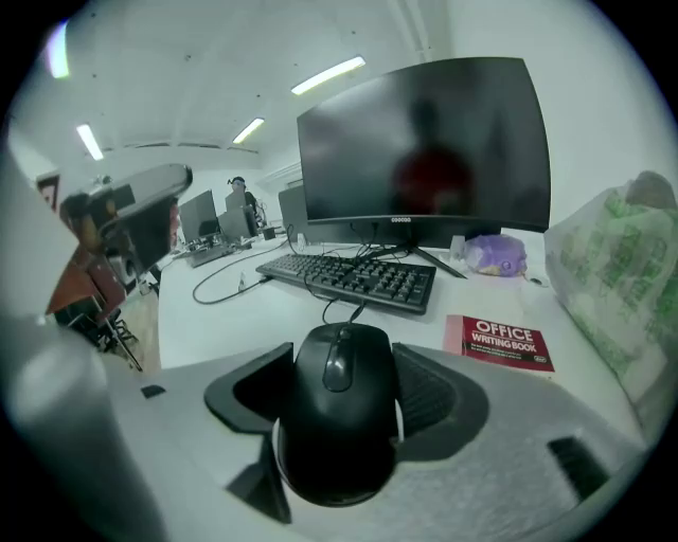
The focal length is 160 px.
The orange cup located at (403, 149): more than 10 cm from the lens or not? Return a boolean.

Not in frame.

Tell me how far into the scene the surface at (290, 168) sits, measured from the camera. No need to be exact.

About 425 cm.

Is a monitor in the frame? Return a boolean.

True

